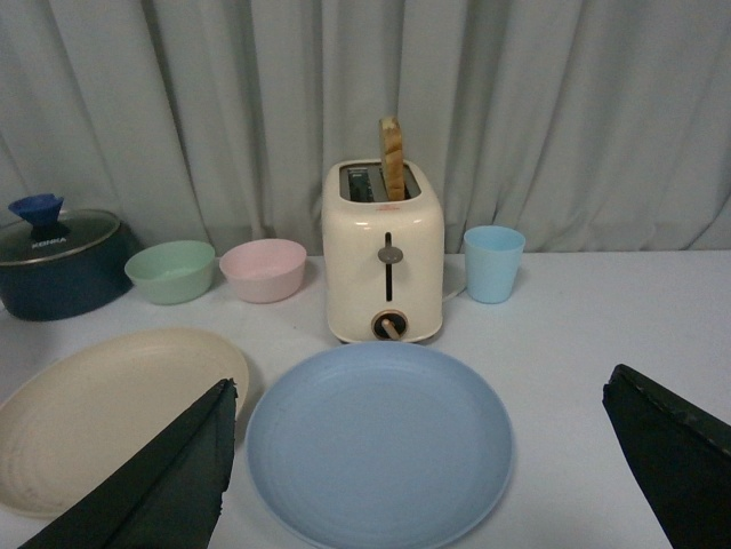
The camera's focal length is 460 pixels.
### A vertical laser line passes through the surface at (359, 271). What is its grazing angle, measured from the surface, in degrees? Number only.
1

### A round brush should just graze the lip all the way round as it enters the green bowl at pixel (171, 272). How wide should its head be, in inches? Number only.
4

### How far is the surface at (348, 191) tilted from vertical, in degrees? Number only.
78

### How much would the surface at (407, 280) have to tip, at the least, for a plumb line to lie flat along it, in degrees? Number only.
1

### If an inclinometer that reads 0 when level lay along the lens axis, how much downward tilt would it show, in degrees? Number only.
30

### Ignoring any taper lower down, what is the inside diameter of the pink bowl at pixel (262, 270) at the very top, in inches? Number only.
4

